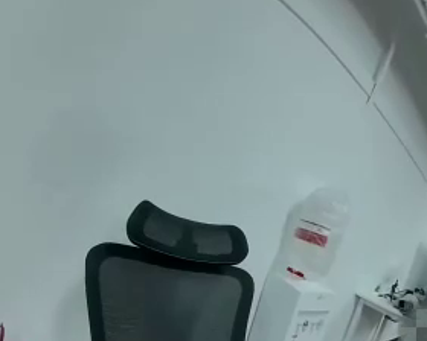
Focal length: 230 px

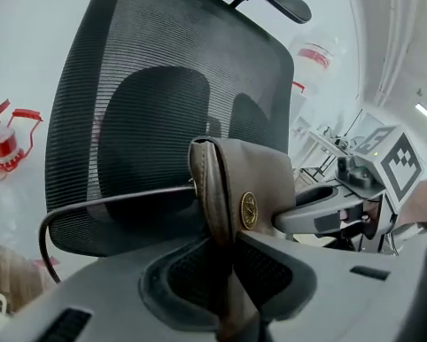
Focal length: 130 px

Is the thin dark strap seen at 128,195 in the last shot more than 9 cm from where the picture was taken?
Yes.

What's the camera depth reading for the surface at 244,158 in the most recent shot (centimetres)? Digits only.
11.3

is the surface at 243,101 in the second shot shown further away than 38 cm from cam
No.

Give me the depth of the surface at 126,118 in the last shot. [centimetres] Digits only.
13.4

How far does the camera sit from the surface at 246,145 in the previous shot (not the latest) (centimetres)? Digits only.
108.3

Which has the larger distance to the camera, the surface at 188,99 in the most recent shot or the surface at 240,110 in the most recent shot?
surface at 240,110 in the most recent shot

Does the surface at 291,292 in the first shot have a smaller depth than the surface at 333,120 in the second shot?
Yes.

